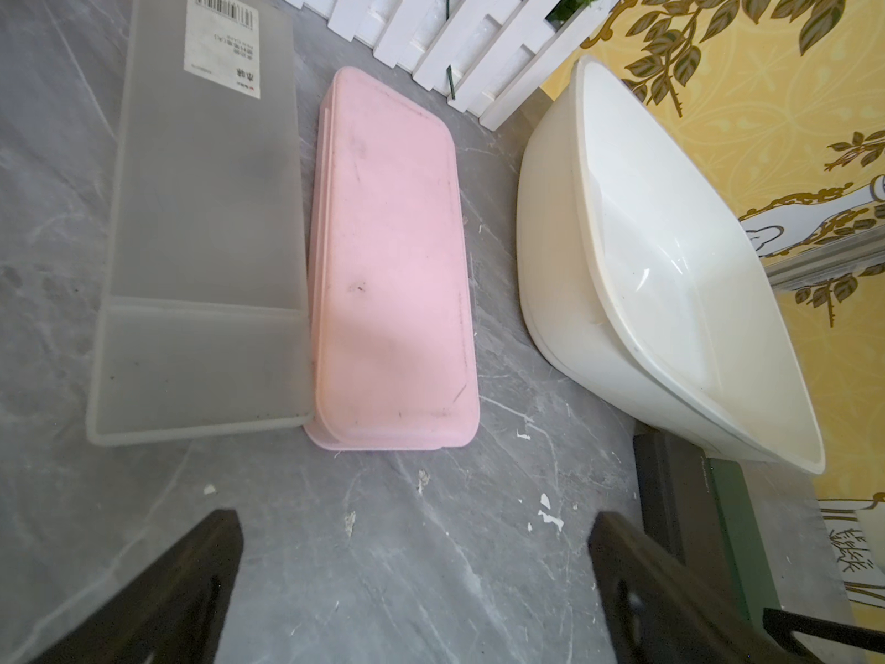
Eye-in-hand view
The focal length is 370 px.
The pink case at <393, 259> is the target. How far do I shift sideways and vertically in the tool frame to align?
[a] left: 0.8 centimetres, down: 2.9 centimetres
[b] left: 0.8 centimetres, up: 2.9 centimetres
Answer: b
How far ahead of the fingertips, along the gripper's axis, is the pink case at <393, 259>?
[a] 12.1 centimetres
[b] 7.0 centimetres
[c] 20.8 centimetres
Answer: a
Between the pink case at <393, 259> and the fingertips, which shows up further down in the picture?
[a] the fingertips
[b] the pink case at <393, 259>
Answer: a
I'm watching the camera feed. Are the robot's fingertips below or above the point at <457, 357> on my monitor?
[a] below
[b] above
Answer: a
